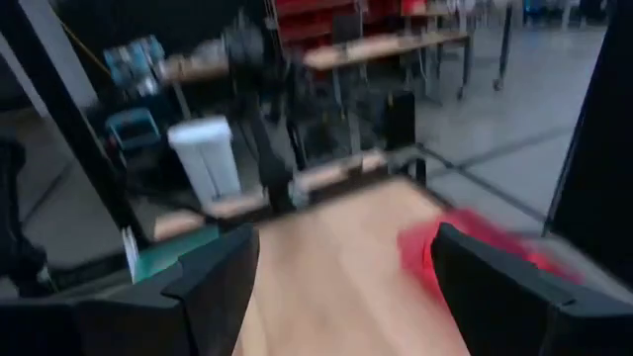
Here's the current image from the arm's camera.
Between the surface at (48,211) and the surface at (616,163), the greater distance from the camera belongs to the surface at (48,211).
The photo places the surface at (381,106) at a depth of 2.6 m.
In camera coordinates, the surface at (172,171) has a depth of 2.8 m.
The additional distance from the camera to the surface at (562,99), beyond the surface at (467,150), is 0.5 m.
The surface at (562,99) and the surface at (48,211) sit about 5.3 m from each other.
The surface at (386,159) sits 1.0 m from the camera.
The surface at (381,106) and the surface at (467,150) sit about 1.0 m from each other.
